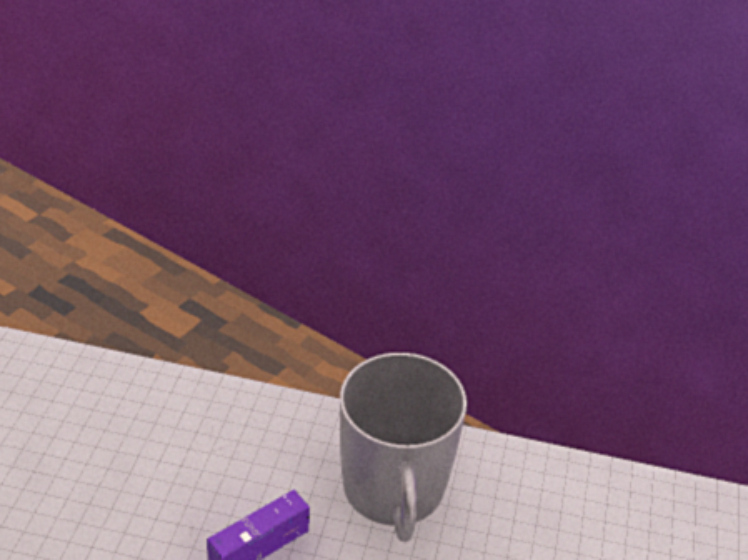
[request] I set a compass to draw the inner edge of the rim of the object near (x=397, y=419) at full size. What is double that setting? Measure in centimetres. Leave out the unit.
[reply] 8.0
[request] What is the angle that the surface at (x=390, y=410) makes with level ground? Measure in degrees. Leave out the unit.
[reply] 86
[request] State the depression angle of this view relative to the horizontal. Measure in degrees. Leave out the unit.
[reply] 42
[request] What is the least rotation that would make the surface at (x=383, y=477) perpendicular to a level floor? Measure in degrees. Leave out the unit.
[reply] 2
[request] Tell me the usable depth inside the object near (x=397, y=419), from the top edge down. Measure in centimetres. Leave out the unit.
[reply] 8.7
